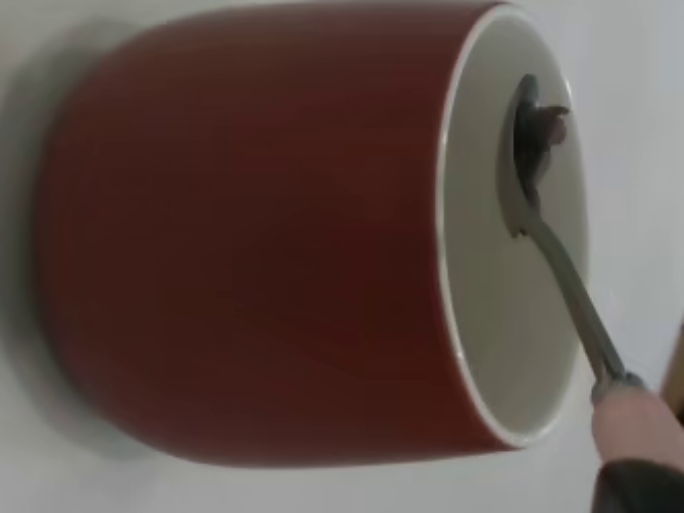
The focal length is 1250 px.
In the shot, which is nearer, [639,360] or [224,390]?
[224,390]

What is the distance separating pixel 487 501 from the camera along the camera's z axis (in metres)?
0.468

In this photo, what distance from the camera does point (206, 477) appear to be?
30.6 centimetres

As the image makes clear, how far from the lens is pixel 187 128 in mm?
226

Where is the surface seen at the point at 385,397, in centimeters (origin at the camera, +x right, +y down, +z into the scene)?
(0.7, 2.4, 21.6)

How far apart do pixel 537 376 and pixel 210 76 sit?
0.089m

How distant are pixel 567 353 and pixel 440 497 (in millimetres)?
178

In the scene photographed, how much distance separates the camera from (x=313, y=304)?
213 millimetres

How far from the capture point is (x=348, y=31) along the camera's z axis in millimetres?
227

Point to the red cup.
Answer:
(253, 232)

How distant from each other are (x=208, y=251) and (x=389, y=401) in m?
0.041

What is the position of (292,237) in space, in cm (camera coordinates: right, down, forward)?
(-0.8, -0.3, 21.3)

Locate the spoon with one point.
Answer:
(561, 267)

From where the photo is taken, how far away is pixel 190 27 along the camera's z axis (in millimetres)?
245

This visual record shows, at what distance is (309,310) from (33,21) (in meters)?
0.093

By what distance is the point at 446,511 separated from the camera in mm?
434

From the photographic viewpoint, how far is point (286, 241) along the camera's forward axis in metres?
0.214

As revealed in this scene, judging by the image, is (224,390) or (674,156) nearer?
(224,390)
